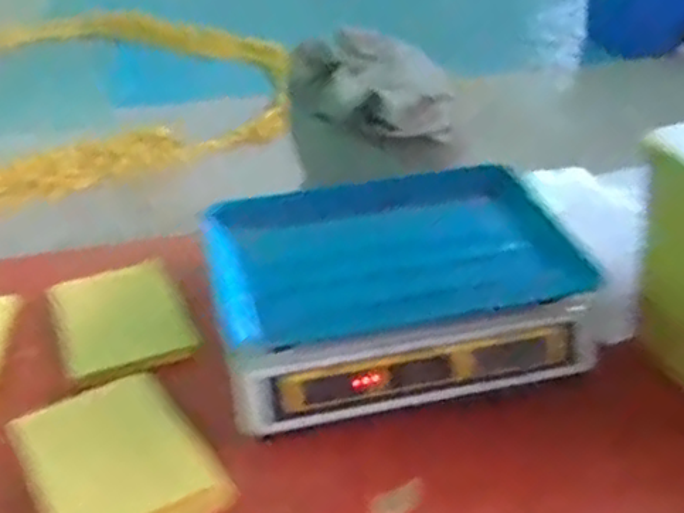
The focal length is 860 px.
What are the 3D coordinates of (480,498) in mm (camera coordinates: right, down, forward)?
(114, 198, 709)

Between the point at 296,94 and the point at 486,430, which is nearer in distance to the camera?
the point at 486,430

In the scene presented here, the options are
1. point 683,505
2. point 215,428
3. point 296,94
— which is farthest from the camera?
point 296,94

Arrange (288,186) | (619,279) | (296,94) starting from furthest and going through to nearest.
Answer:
(288,186) → (296,94) → (619,279)

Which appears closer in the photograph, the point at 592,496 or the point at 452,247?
the point at 592,496

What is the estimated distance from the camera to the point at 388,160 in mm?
1862

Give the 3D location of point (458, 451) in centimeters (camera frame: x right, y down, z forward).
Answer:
(9.7, 16.2, 72.1)

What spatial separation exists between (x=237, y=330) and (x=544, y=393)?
0.890 feet

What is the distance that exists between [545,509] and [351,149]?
51.28 inches

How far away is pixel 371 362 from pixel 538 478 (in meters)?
0.168

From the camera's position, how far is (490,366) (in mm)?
751

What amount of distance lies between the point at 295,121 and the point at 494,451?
4.492ft

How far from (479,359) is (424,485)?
118mm

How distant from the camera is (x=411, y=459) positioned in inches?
28.35

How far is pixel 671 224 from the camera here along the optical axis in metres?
0.687

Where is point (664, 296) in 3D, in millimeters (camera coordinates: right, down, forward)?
(277, 35, 743)

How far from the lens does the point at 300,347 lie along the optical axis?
0.705 meters

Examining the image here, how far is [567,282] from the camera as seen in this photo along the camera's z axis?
2.485 feet

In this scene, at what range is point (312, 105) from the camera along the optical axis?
74.79 inches

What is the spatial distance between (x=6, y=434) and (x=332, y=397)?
0.892 feet

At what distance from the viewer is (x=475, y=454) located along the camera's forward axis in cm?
72.2

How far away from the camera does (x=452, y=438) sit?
2.380 feet

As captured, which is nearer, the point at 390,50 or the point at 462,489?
the point at 462,489
